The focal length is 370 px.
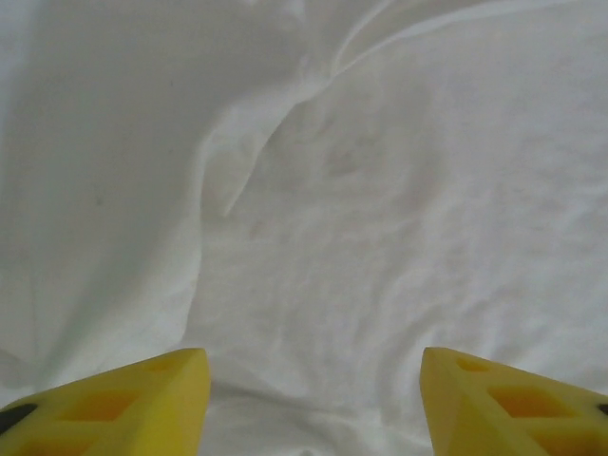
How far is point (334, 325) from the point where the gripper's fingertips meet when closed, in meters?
0.092

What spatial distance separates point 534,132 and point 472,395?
0.491ft

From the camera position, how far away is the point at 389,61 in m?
0.162

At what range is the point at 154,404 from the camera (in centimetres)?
6.5

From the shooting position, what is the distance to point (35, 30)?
0.151 meters

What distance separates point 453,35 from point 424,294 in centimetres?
12.0

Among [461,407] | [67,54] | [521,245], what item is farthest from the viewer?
[521,245]

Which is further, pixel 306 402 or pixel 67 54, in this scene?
pixel 306 402

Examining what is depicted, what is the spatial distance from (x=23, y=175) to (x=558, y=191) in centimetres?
24.6

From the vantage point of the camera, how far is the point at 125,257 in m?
0.170

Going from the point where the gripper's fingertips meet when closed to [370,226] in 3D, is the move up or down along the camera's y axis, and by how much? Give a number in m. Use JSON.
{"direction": "up", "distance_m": 0.036}

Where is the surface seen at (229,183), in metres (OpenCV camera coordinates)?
(-0.036, -0.020, 0.167)

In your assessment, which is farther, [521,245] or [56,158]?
[521,245]

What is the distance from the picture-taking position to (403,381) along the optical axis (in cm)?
19.2

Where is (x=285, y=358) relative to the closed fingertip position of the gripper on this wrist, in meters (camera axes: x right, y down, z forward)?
(-0.013, 0.030, 0.092)

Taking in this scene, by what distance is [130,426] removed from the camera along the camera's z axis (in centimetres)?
5.9

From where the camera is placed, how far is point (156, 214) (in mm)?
168

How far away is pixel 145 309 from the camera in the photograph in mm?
175

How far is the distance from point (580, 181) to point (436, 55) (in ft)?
0.308

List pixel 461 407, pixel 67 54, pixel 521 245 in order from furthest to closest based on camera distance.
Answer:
pixel 521 245 > pixel 67 54 > pixel 461 407

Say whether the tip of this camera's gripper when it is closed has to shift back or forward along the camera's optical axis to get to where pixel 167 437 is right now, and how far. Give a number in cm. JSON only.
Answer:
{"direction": "back", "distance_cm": 2.2}

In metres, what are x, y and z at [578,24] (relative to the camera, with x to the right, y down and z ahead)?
(0.120, -0.091, 0.164)

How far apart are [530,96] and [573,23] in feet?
0.116

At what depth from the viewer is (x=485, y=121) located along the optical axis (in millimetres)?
169

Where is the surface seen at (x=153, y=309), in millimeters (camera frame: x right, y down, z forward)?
(-73, 38, 176)

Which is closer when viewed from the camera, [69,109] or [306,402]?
[69,109]

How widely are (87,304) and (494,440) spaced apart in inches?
6.90
